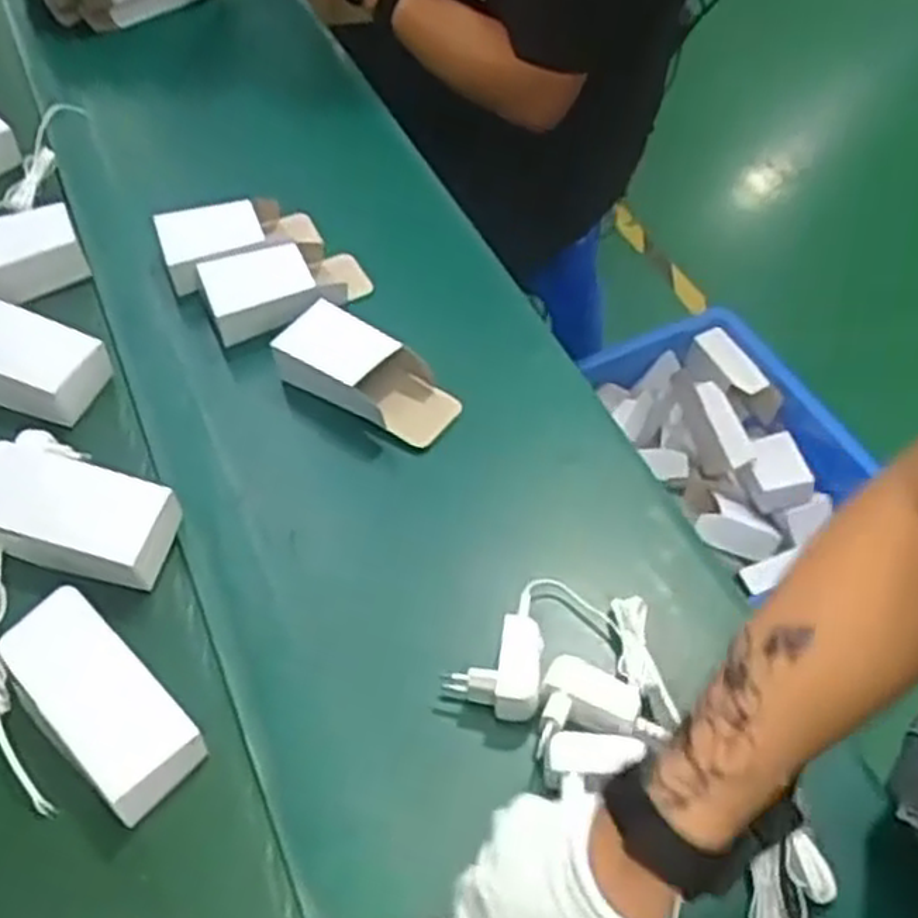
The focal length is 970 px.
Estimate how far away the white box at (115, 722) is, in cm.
61.6
